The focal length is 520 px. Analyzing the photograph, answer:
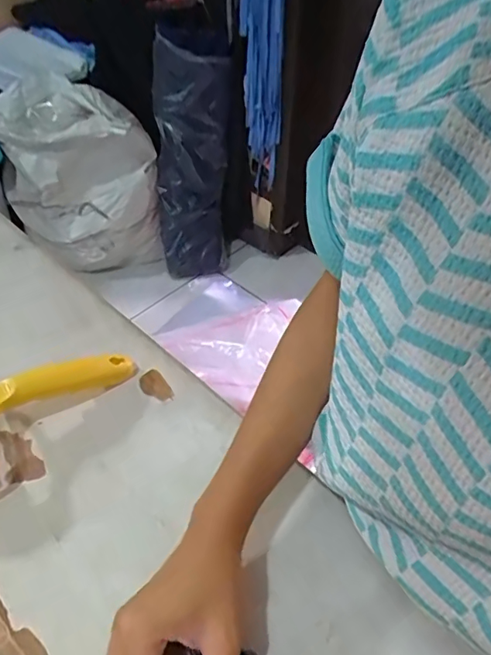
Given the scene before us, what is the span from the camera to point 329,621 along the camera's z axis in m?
0.33

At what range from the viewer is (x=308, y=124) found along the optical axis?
1609 mm

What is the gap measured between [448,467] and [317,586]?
0.18 meters

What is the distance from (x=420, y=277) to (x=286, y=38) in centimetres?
136.1

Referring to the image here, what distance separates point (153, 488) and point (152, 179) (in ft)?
4.60

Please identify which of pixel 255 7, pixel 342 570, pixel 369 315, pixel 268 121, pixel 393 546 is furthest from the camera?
pixel 268 121

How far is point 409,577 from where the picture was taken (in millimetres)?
273

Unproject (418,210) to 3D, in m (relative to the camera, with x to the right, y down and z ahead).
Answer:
(0.070, -0.048, 0.213)

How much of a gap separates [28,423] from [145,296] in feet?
4.21

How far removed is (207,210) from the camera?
1.71 meters

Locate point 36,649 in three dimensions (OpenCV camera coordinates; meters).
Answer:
(-0.130, 0.199, 0.325)

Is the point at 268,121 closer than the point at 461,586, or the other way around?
the point at 461,586

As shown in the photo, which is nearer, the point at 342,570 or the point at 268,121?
the point at 342,570

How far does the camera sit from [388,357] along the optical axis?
233mm

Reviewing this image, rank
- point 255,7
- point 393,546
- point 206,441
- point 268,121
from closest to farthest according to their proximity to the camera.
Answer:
point 393,546, point 206,441, point 255,7, point 268,121

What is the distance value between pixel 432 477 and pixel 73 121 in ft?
5.17

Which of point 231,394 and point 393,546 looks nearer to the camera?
point 393,546

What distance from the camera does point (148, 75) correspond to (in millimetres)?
1738

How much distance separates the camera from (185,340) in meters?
0.75

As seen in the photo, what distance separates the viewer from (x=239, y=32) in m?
1.41

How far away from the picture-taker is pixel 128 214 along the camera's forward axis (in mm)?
1641

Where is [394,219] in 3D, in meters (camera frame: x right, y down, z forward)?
(0.063, -0.045, 0.220)

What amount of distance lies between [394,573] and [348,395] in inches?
4.00
